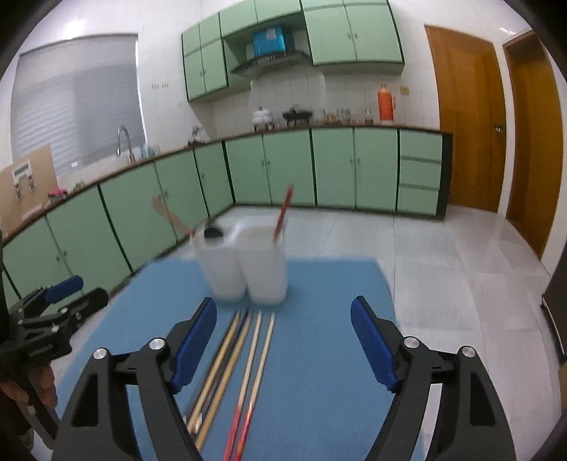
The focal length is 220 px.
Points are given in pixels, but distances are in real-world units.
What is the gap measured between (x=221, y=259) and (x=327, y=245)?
117.4cm

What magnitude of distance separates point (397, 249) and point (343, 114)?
1.165m

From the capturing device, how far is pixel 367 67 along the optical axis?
4.444ft

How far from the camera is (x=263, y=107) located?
7.094ft

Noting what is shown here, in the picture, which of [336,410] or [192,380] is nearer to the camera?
[336,410]

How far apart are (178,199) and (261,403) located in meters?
1.720

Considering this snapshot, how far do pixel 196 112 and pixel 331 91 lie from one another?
1.598m

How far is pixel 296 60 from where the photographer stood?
4.984ft

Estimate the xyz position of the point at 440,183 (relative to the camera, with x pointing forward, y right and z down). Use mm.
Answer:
(1366, 1254, -468)

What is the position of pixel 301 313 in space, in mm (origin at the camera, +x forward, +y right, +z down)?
(330, 27, 113)

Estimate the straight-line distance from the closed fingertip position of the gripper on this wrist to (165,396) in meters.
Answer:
0.092

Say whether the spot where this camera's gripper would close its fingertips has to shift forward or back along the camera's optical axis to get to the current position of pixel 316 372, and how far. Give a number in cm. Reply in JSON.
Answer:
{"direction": "forward", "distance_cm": 10.7}

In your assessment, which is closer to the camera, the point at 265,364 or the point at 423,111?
the point at 265,364

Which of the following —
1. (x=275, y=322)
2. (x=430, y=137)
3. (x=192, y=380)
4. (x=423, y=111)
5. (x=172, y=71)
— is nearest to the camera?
(x=192, y=380)

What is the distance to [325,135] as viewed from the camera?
160.3 centimetres

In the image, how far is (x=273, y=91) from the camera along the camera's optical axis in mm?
2016

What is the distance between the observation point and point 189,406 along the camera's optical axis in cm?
19.6

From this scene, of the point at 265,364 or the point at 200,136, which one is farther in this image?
the point at 200,136

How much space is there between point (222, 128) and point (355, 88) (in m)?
1.724

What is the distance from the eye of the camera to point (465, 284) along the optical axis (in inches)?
34.82

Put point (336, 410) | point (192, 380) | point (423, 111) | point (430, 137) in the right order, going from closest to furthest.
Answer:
point (336, 410) → point (192, 380) → point (430, 137) → point (423, 111)

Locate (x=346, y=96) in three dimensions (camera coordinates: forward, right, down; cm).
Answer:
(176.9, 63.1, -145.7)

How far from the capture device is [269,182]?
6.720 ft

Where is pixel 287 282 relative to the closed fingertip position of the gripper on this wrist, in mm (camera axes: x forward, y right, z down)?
(234, 5, 32)

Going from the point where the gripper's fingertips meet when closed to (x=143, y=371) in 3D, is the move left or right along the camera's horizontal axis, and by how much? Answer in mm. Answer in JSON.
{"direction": "left", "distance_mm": 48}

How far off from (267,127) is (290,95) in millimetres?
495

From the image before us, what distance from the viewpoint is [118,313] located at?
348 millimetres
